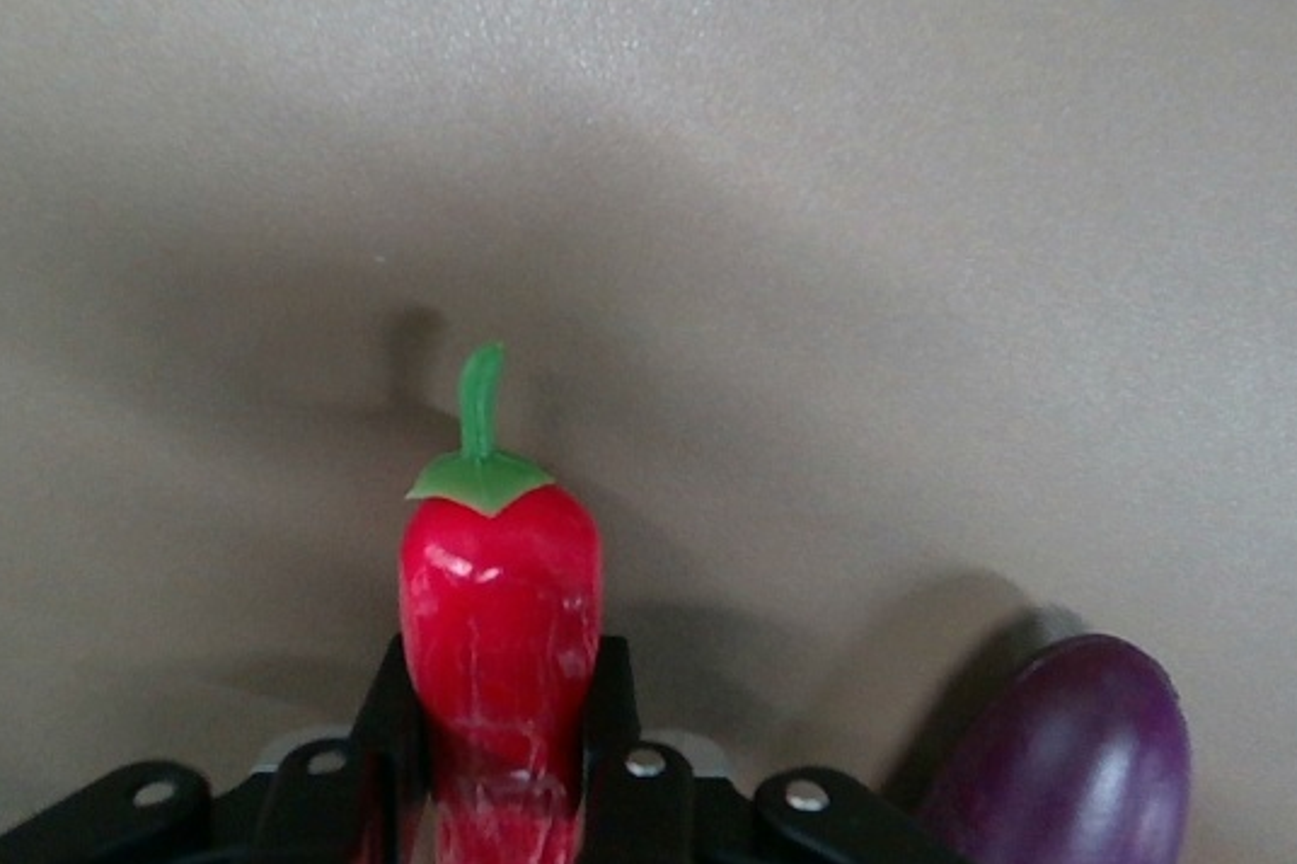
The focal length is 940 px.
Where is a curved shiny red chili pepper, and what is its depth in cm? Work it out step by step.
Location: (502, 550)
Edge pixels: (402, 625), (598, 625)
Size in pixels = 598 - 402 = 196 px
True size ≈ 2.8 cm
Distance = focal length * true size / size in pixels = 940 * 2.8 / 196 = 13.4 cm
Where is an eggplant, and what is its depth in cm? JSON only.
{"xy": [1061, 792], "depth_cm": 14.7}
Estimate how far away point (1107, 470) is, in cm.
16.2
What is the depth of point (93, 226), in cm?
13.3
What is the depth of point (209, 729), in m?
0.156
